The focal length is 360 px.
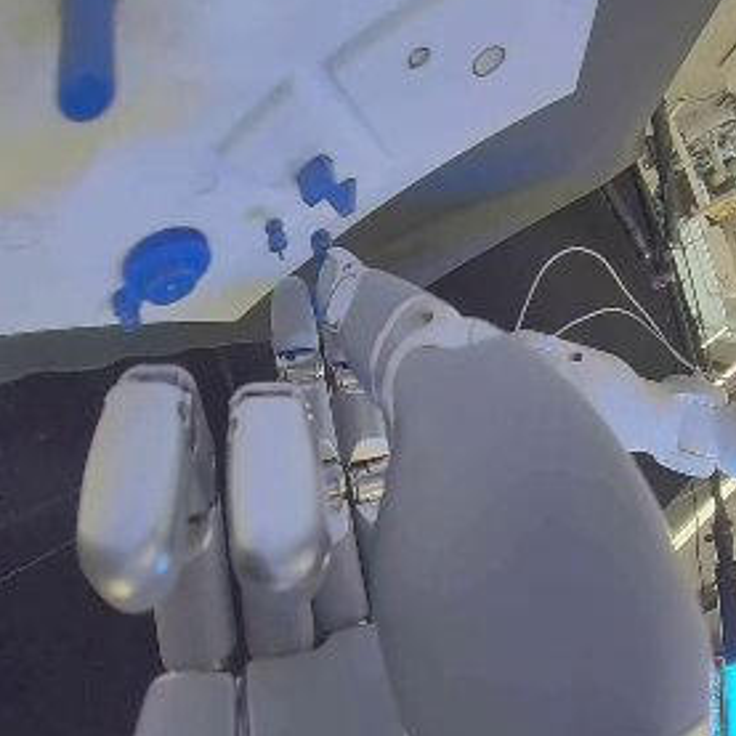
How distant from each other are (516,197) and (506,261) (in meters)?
0.23

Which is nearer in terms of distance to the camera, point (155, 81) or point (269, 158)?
point (155, 81)

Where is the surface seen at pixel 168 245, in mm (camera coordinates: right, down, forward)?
(-128, -63, 211)

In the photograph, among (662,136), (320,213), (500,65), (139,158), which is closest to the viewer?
(139,158)

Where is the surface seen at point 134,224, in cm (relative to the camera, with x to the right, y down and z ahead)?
(-14.1, -6.9, 19.0)

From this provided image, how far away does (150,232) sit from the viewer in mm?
204

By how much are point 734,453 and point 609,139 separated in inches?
14.71

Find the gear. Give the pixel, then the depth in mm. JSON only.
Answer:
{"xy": [160, 261], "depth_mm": 214}

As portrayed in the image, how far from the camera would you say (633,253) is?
0.58m

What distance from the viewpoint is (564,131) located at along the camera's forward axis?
1.054 feet

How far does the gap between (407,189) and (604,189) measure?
1.728ft

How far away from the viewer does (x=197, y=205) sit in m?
0.21

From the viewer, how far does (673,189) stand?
0.49 meters

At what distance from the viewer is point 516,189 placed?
1.462ft

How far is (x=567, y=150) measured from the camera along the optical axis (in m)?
0.37

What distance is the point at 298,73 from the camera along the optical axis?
15.5 cm

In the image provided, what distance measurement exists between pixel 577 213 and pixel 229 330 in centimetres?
65.4

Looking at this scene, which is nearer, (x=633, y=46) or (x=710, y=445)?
(x=633, y=46)
